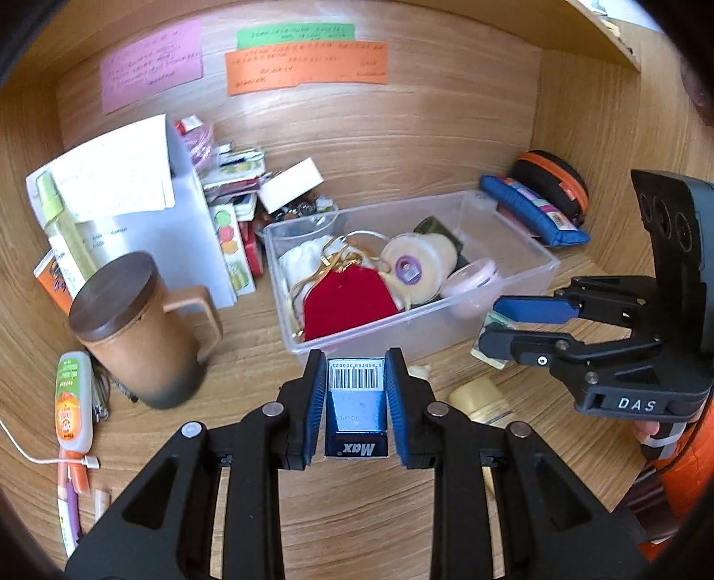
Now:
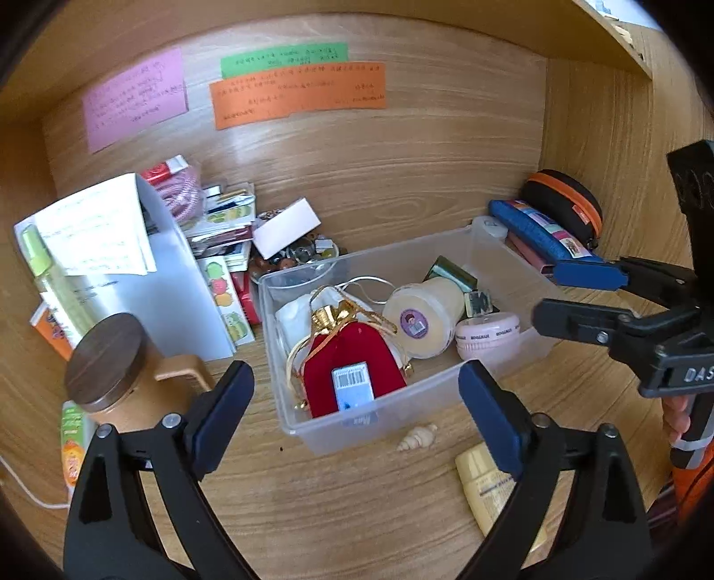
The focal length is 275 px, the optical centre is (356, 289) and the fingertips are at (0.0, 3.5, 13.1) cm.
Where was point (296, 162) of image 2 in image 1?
[301, 128]
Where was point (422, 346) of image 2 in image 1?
[415, 292]
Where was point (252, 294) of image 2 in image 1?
[255, 245]
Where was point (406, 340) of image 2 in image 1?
[400, 286]
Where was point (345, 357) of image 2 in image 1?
[345, 293]
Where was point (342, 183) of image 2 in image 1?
[344, 149]
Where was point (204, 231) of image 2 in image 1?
[217, 180]
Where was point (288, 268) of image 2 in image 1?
[292, 219]
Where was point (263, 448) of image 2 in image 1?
[262, 388]
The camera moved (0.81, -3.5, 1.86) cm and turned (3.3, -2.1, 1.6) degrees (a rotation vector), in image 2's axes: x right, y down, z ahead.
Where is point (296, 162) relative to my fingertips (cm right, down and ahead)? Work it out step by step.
Match in image 1: (301, 128)
Lens distortion: too large to triangulate
Depth ≈ 30.3 cm
Right of the camera ≈ -7.4 cm
Down from the camera ≈ -15.4 cm
Offset = (right, down, depth) - fingertips = (-7.4, -15.4, 30.3) - (0.0, 3.5, 13.1) = (-7.4, -18.9, 17.2) cm
Between the fingers? no
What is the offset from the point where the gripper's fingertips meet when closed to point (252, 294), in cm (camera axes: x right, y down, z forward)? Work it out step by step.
Match in image 1: (255, 245)
Lens distortion: too large to triangulate
Depth ≈ 27.5 cm
Right of the camera ≈ -11.0 cm
Down from the camera ≈ 0.6 cm
Offset = (right, down, depth) - fingertips = (-11.0, 0.6, 27.5) - (0.0, 3.5, 13.1) = (-11.0, -2.9, 14.4) cm
Between the fingers? no
